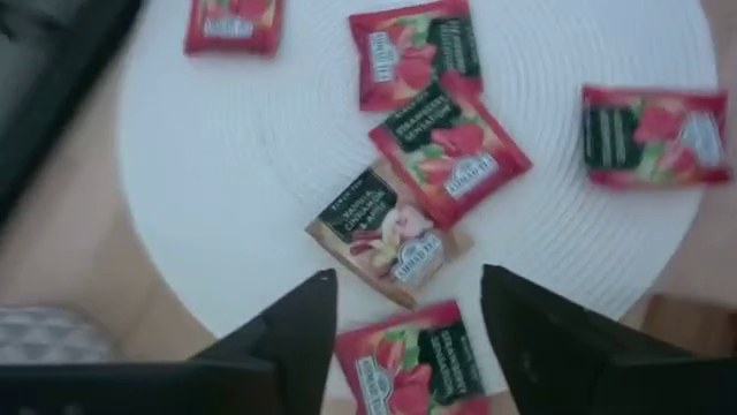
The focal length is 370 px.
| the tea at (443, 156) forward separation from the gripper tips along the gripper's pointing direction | 11.7 centimetres. |
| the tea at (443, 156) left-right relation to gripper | Right. |
